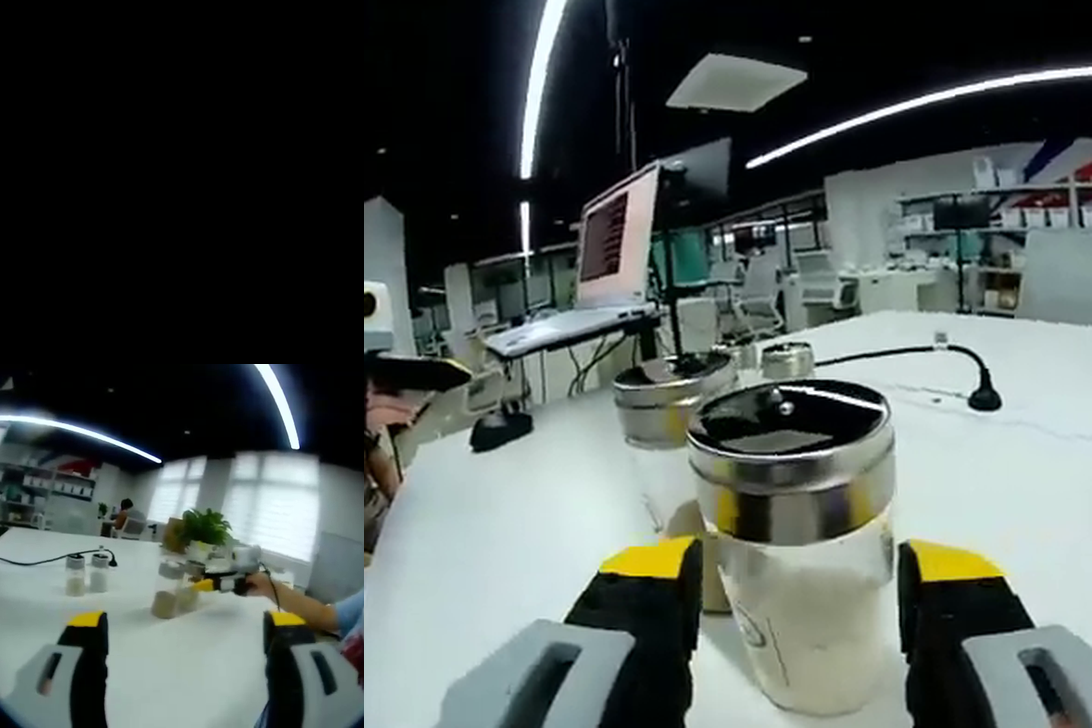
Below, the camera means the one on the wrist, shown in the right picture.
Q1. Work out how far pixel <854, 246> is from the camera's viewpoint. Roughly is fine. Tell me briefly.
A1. About 5.6 metres.

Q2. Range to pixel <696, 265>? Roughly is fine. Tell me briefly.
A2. 1.9 metres.

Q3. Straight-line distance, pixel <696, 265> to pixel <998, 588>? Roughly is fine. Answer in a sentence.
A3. The distance is about 1.9 metres.

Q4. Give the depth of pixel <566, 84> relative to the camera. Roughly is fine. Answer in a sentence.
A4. It's roughly 2.4 metres from the lens.

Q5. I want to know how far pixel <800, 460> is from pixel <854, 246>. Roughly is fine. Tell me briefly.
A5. Roughly 6.1 metres in a straight line.

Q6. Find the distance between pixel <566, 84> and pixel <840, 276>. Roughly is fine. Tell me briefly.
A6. 3.2 metres

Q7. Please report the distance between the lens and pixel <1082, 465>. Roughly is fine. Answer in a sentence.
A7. The camera is 0.2 metres from pixel <1082, 465>.

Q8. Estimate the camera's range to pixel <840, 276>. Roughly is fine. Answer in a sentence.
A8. Its depth is about 3.6 metres.

